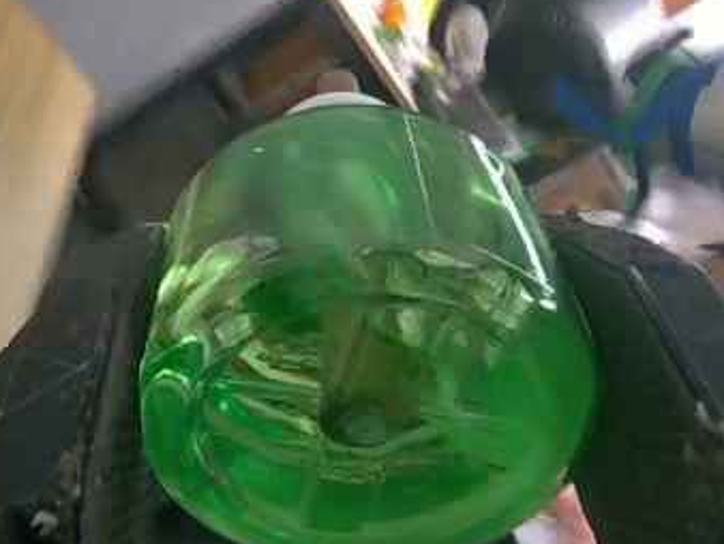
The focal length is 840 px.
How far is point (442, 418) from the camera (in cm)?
7.5
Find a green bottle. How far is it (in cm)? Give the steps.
Location: (371, 378)
Endpoints: (157, 299), (595, 382)
Size in pixels = sqrt((595 - 157)^2 + (382 - 299)^2) = 446 px
True size: about 4.0 cm
Distance from the camera = focal length * true size / size in pixels = 840 * 4.0 / 446 = 7.5 cm
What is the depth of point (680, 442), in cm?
6.3
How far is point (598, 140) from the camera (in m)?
0.353
